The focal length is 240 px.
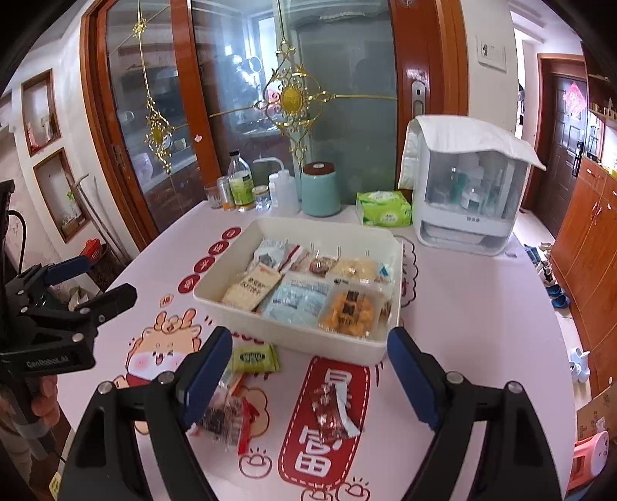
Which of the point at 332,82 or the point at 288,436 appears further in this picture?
the point at 332,82

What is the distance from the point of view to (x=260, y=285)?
16.15 inches

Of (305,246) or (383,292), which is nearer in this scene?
(383,292)

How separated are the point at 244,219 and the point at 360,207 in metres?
0.35

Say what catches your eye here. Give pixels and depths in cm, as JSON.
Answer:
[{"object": "red-wrapped candy", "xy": [332, 412], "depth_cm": 25.9}]

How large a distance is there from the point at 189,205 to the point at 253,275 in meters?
0.79

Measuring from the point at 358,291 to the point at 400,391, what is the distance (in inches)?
6.46

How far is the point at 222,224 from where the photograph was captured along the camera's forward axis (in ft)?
2.23

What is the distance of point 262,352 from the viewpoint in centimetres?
33.7

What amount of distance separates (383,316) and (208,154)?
761 mm

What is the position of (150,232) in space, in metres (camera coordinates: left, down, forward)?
(0.967, -0.202, 1.191)

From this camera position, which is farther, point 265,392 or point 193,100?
point 193,100

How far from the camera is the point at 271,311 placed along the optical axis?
0.37 m

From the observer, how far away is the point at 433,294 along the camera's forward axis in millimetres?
406

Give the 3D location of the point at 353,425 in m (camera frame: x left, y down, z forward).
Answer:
(-0.056, 0.201, 0.242)

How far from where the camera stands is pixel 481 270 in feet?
1.42

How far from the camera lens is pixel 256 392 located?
1.002 feet

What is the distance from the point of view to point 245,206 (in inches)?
28.50
